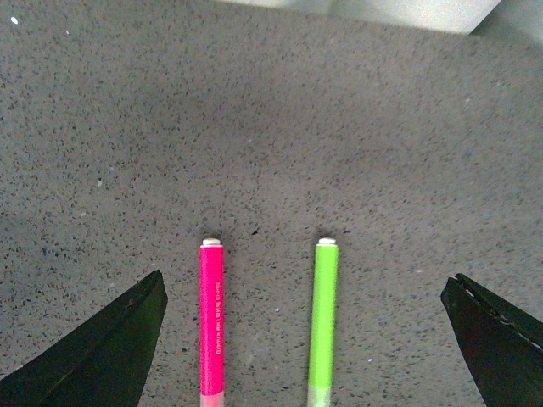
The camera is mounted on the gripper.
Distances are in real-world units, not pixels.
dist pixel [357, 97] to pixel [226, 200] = 13.2 cm
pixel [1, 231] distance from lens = 22.6 cm
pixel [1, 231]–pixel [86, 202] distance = 5.8 cm
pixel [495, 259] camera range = 25.5 cm
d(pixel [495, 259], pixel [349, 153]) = 13.7 cm
